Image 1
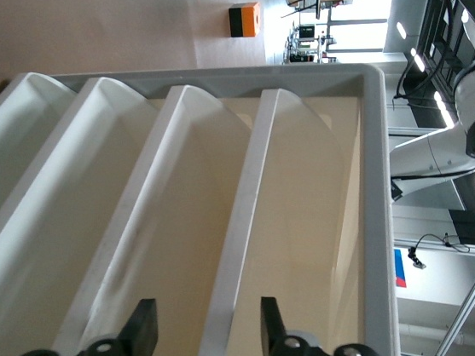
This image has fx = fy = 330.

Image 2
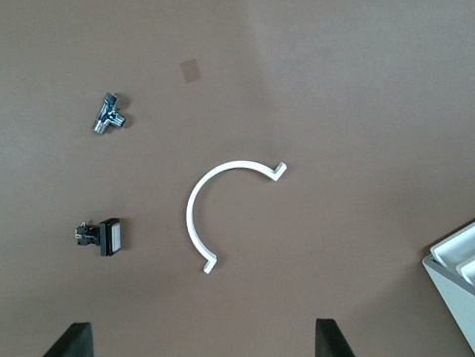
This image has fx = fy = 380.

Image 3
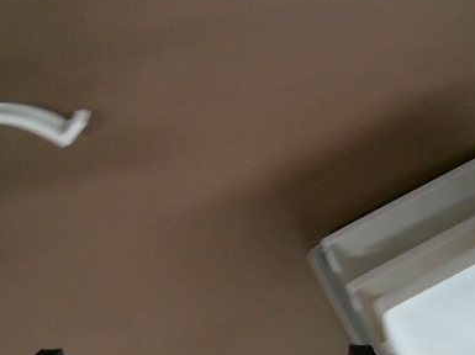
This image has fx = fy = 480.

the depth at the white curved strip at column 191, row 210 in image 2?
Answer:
approx. 56 centimeters
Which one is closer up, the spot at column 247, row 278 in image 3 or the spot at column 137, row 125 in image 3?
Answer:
the spot at column 137, row 125 in image 3
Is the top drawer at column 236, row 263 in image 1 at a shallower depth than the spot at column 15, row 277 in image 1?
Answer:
yes
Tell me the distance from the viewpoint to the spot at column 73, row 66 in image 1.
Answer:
approx. 34 centimeters
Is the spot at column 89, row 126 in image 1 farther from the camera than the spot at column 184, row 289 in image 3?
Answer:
no
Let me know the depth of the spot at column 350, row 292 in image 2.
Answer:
approx. 60 centimeters
